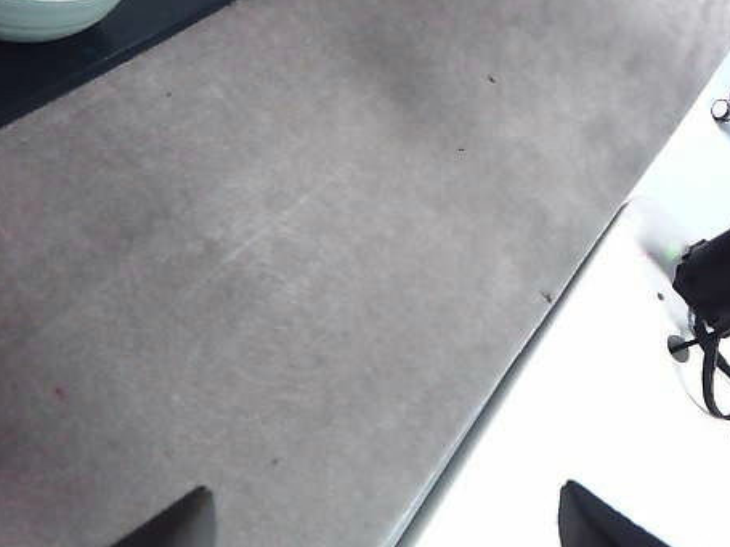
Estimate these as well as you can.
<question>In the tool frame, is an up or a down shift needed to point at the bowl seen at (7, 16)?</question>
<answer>up</answer>
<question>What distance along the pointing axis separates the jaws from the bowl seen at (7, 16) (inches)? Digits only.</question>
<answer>8.2</answer>
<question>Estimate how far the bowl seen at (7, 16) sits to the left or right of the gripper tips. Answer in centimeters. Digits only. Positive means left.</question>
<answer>15.1</answer>
